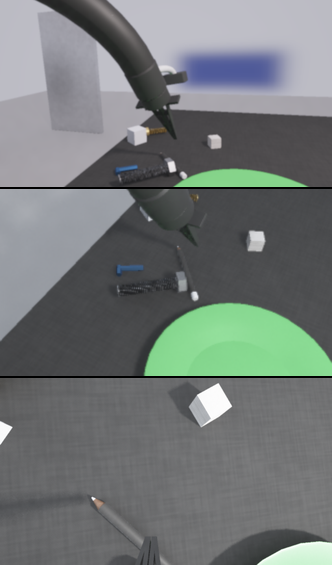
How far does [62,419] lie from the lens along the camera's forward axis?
159 mm

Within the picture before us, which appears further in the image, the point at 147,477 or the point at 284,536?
the point at 284,536

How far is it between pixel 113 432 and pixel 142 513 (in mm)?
84

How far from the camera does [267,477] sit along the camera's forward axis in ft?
0.638

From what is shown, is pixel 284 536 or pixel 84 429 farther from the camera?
pixel 284 536

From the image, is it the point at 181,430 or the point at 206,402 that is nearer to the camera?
the point at 206,402

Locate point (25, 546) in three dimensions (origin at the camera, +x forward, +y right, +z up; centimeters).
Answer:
(14.7, -12.2, -6.5)

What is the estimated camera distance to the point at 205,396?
0.159m

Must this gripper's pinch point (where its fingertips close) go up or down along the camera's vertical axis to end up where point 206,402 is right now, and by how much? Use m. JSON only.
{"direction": "up", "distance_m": 0.110}

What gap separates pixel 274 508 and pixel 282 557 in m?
0.050

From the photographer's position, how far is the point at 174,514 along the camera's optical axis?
17.2 centimetres

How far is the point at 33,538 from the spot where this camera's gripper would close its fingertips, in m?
0.113

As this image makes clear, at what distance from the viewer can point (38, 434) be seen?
0.154 m

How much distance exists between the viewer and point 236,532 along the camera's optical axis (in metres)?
0.183

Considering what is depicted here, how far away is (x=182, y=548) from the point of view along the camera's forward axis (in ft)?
0.563

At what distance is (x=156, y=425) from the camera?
17.5 cm

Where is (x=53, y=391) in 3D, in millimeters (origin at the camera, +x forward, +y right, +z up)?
(159, -106, 75)

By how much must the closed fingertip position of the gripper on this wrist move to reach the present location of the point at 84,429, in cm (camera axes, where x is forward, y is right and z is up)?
(5.1, -6.8, 8.5)

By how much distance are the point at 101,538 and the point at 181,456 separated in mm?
112

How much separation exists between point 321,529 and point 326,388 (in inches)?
7.00

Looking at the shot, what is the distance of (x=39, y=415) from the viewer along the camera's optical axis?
0.155m

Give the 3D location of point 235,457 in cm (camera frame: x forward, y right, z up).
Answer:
(18.9, 7.7, 1.5)

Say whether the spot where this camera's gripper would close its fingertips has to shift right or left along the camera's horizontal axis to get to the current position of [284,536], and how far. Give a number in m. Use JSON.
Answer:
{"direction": "right", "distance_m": 0.144}

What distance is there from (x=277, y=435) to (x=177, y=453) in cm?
12.5

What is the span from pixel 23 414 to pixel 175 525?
0.576 feet
